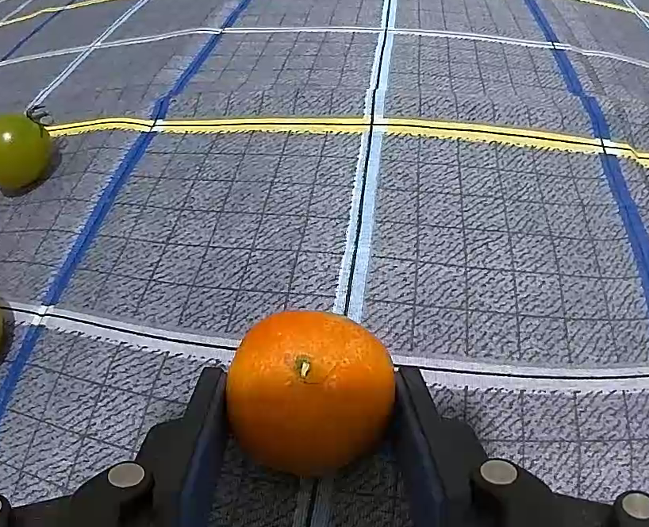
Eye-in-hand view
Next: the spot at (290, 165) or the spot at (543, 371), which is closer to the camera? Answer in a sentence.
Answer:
I'd say the spot at (543, 371).
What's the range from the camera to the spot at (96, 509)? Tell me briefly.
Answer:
Approximately 6.5cm.
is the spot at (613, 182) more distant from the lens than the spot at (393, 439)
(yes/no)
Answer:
Yes
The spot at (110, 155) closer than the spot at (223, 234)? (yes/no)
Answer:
No
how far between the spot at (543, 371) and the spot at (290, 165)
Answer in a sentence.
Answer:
It's about 12.1cm.
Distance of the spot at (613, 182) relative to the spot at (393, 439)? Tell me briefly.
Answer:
Looks like 14.1cm.
